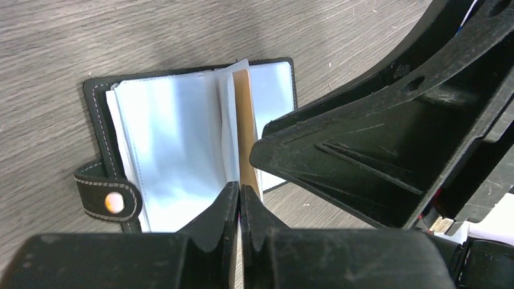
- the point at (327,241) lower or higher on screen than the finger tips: lower
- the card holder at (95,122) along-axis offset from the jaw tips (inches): 1.1
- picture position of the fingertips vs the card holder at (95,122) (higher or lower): lower
